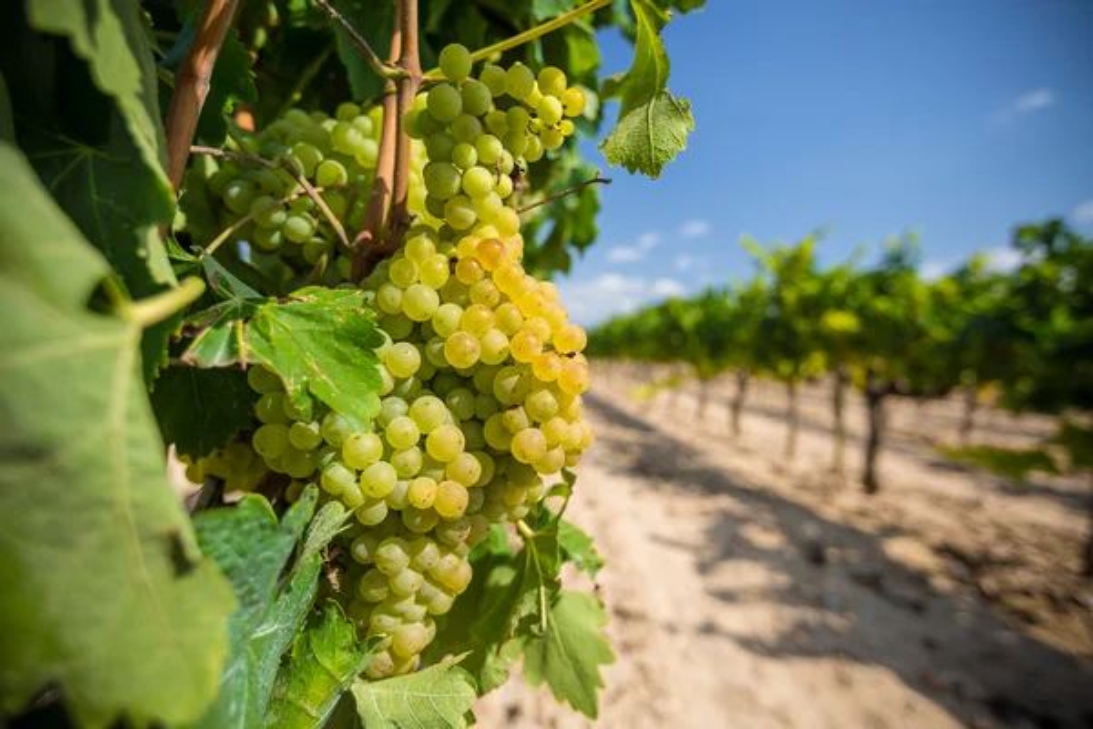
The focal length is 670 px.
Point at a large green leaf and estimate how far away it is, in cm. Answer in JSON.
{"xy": [301, 345], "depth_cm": 23.3}
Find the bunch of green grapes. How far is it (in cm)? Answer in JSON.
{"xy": [443, 363], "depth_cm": 26.6}
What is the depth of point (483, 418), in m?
0.274
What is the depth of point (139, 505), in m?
0.147
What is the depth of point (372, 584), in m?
0.258
